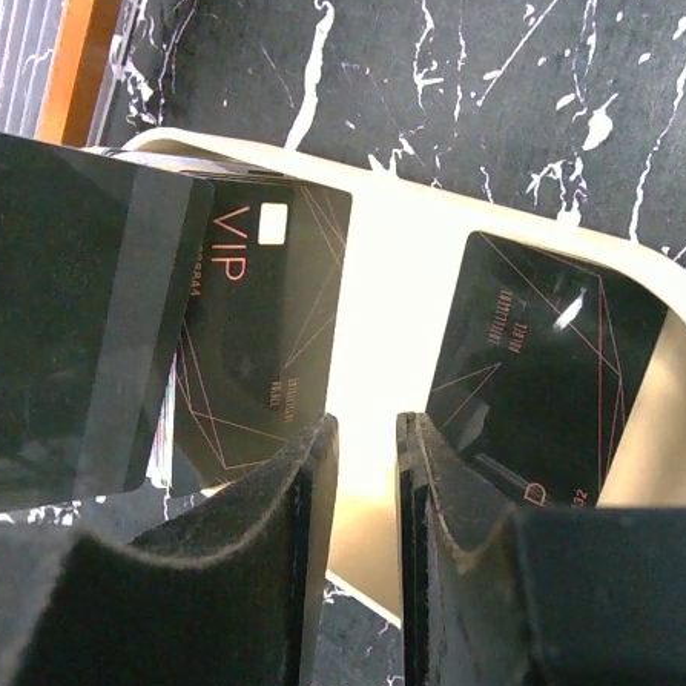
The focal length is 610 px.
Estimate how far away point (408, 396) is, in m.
0.182
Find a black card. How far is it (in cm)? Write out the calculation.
Pixel: (553, 333)
Edges: (440, 349), (632, 403)
Size in pixels = sqrt((632 - 440)^2 + (403 - 349)^2) = 199 px
Physical size: about 5.3 cm
Distance from the camera = focal length * physical size / size in pixels = 610 * 5.3 / 199 = 16.2 cm
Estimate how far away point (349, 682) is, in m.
0.227
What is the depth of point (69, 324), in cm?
12.9
